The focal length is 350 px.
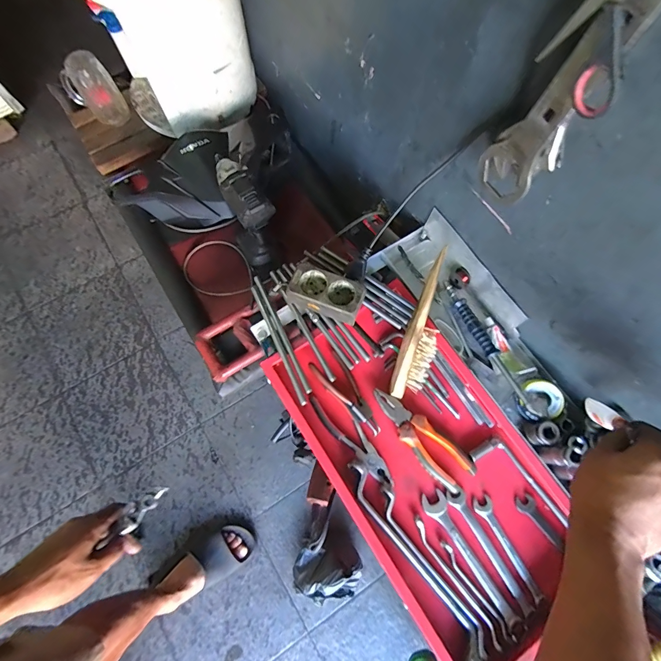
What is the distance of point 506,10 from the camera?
1.035ft

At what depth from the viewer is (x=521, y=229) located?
17.12 inches

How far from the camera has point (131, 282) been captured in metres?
1.17

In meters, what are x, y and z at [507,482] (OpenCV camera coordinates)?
(0.259, 0.222, 0.517)

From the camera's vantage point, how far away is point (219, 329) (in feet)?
2.22

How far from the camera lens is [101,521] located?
1.404 feet

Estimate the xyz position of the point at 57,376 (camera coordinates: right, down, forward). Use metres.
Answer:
(-0.828, 0.141, 1.072)

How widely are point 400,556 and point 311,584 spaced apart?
0.48 metres

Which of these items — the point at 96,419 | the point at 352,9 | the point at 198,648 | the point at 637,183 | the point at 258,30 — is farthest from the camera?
the point at 96,419

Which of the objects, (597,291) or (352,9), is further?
(352,9)

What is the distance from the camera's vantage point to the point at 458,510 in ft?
1.63

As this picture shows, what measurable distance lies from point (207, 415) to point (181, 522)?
0.28 meters

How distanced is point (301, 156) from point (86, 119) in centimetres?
54.8

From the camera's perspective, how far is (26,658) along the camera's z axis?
0.45 metres

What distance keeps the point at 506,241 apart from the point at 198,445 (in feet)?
3.08

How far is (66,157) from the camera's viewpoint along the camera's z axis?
4.426 feet

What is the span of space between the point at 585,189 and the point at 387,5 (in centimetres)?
32.5

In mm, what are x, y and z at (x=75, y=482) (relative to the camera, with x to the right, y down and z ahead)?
(-701, 417, 973)

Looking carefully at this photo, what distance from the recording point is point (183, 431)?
1026mm

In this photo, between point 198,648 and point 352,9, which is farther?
point 198,648

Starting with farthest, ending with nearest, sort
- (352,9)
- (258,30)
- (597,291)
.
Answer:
(258,30) > (352,9) > (597,291)

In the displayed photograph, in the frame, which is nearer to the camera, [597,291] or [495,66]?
[495,66]

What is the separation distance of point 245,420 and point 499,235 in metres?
0.84
